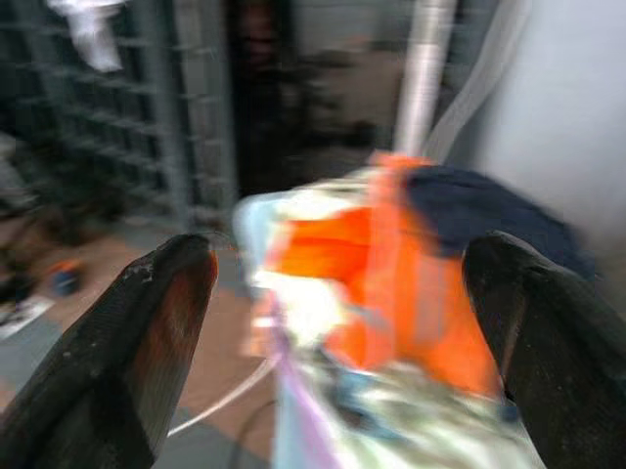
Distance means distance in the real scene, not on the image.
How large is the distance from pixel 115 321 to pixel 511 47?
96.2cm

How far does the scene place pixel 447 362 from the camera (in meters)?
0.34

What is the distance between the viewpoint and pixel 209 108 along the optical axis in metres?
1.14

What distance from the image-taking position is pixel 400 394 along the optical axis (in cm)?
34.2

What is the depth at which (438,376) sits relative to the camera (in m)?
0.35

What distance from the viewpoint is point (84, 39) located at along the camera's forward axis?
116.5cm

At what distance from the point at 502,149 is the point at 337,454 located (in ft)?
2.58

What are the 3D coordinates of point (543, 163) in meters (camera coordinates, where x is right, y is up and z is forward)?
(0.507, 0.158, 0.890)

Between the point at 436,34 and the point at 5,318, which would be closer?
the point at 436,34

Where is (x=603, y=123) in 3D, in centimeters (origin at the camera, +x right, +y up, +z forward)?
(59.4, 22.9, 82.3)

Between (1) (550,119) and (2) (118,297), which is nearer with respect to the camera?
(2) (118,297)

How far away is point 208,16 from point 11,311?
99.3cm

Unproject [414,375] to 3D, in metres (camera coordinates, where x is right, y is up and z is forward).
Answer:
(0.084, -0.123, 0.346)

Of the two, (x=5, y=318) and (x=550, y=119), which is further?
(x=5, y=318)

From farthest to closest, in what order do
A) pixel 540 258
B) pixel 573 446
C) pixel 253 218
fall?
pixel 253 218 → pixel 540 258 → pixel 573 446

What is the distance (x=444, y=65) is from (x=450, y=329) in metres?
0.73

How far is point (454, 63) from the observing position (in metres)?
0.84

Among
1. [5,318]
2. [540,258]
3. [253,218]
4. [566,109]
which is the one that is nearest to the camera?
[540,258]

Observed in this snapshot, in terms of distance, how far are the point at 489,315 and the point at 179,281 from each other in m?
0.07

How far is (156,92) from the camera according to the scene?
1.14 m

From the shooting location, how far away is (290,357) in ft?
1.36

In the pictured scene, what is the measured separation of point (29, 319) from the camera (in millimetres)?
1128

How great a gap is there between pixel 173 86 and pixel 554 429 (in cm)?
124.5
